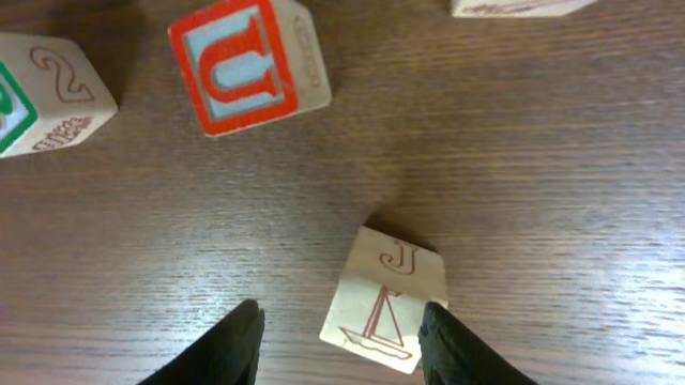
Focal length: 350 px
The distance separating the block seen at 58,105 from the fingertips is 11.6 cm.
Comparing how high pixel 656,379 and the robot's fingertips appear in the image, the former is lower.
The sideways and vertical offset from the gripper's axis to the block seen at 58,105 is 9.5 cm to the left and 4.9 cm up.
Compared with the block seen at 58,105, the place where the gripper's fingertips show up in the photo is lower.
